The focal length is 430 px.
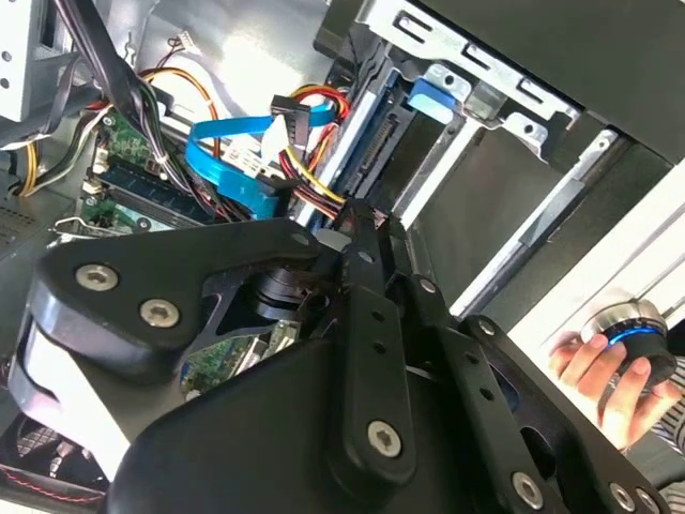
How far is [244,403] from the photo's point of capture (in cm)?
6.5

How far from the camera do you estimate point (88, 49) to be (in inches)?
7.09

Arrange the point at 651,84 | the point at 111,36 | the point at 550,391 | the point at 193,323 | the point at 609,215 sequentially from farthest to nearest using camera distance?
1. the point at 111,36
2. the point at 609,215
3. the point at 651,84
4. the point at 550,391
5. the point at 193,323

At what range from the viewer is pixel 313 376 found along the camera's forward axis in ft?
0.252

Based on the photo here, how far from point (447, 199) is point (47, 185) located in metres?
0.318

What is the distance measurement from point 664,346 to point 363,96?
0.376 m

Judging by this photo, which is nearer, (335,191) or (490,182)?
(335,191)

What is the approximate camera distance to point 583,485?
0.081 metres

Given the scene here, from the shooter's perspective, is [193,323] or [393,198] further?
[393,198]

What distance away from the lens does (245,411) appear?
0.211 ft

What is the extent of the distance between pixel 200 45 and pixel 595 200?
0.865 feet

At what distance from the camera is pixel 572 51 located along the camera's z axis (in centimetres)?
13.0

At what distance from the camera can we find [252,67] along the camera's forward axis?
29.6 centimetres

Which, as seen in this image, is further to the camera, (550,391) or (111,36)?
(111,36)

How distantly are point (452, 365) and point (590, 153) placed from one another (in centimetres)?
11.0

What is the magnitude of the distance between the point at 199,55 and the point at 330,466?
0.302 m

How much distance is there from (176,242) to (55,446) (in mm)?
346

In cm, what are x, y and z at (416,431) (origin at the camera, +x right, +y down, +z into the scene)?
(1.4, 3.2, 7.7)

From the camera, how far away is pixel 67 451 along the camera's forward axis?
13.00 inches

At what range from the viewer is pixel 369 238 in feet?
0.439

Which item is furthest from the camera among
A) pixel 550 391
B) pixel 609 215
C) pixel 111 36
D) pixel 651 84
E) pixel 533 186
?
pixel 111 36

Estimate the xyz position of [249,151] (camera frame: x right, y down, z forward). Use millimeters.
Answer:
(-58, -67, 273)

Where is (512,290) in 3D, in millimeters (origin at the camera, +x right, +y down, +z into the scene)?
(72, 15, 178)
